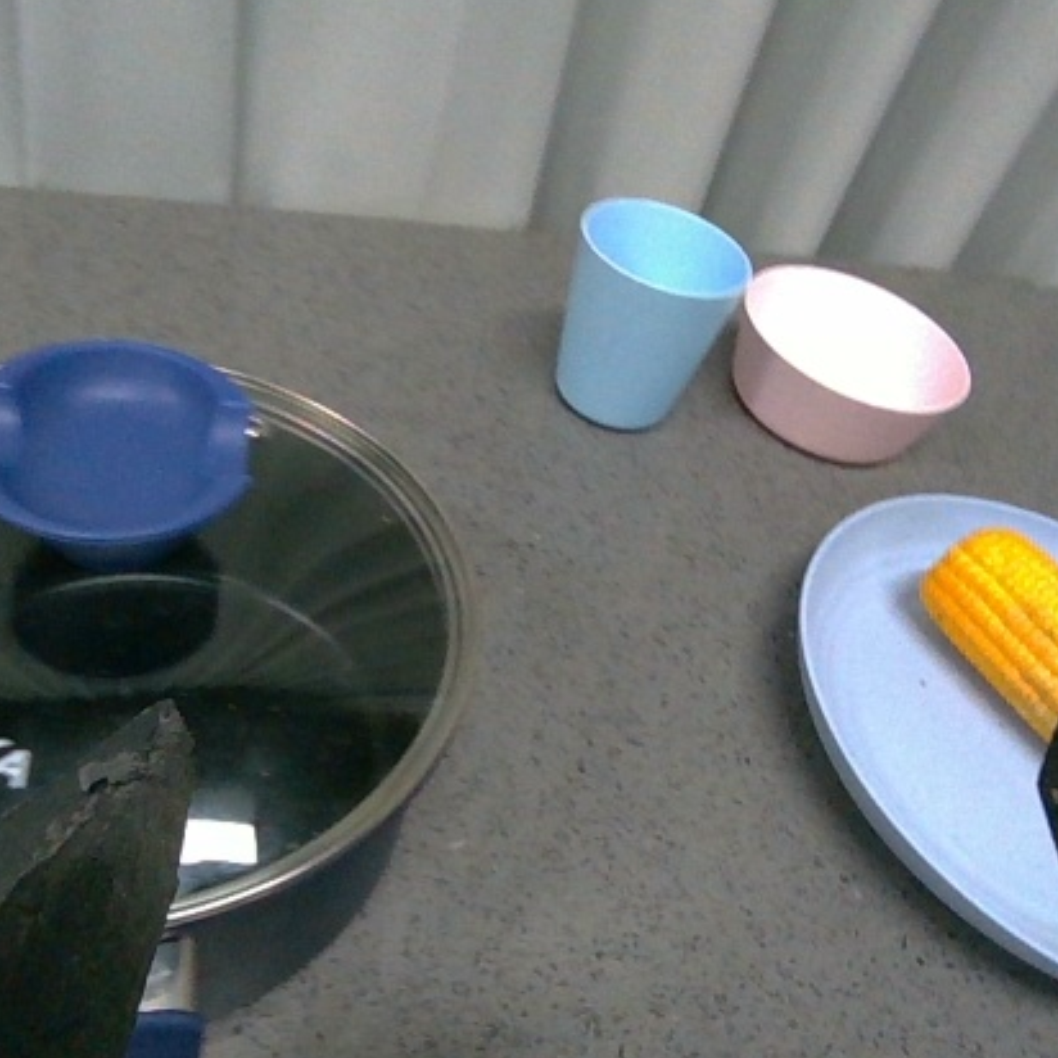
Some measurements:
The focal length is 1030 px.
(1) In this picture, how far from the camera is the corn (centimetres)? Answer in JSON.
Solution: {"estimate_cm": 38.0}
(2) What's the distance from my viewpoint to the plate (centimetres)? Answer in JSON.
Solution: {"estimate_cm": 37.8}
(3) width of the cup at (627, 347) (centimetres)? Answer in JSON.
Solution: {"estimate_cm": 6.7}
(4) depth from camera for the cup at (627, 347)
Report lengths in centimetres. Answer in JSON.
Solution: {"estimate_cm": 44.3}
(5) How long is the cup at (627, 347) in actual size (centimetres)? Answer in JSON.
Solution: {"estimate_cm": 10.4}
